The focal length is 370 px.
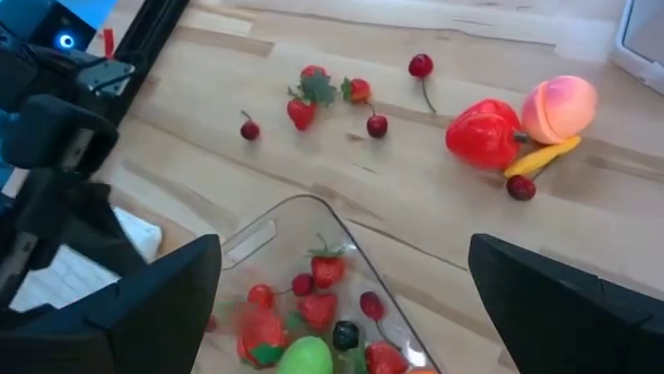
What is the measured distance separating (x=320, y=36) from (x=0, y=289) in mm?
398

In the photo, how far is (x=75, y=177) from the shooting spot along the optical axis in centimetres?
20.4

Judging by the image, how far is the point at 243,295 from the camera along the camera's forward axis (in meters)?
0.389

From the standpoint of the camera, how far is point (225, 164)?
0.452 meters

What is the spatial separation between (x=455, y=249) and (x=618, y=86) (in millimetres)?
201

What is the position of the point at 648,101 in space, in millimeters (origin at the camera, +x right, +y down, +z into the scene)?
(267, -72, 315)

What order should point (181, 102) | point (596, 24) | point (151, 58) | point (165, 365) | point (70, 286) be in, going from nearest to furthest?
point (165, 365) < point (596, 24) < point (70, 286) < point (181, 102) < point (151, 58)

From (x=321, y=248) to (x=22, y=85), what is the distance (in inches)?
15.70

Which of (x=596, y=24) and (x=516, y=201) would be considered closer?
(x=516, y=201)

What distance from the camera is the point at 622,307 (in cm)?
6.6

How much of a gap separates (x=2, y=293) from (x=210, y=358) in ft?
0.729

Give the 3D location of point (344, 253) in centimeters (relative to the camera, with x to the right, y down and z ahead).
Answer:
(1.3, 6.6, 36.5)

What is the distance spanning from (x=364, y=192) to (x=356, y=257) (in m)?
0.066

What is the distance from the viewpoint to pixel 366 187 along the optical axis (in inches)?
14.92

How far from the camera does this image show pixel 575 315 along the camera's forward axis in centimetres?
7.2

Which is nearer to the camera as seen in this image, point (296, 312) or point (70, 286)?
point (296, 312)

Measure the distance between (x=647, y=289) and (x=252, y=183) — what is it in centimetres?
37.0

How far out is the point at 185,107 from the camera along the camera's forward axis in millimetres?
508

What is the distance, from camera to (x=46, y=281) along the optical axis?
0.457 metres

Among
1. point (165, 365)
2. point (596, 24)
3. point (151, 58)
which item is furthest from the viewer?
point (151, 58)

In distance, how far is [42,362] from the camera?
0.143ft

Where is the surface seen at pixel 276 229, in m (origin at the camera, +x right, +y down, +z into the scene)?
(-0.061, 0.047, 0.400)

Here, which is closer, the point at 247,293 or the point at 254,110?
the point at 247,293
